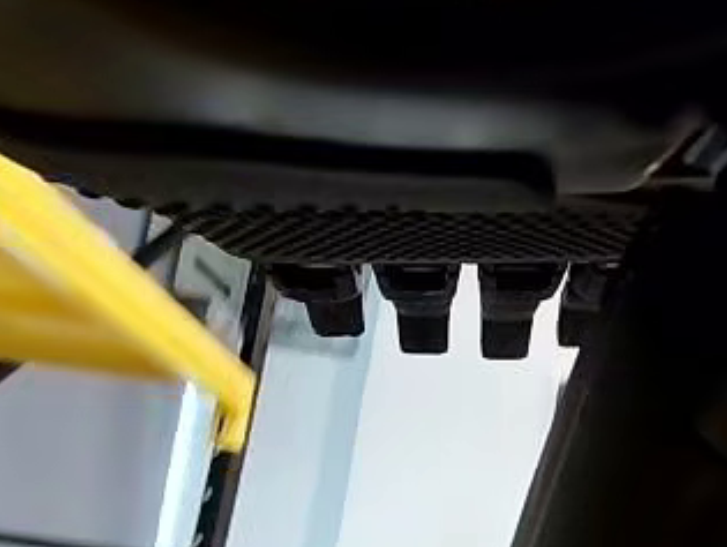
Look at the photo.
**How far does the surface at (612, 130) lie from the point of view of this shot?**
Around 5.6 centimetres.

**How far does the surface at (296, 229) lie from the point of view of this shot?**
Around 8.8 centimetres.

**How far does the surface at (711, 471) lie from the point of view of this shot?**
Around 5.2 centimetres.

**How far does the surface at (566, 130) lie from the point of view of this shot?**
Around 5.7 centimetres.

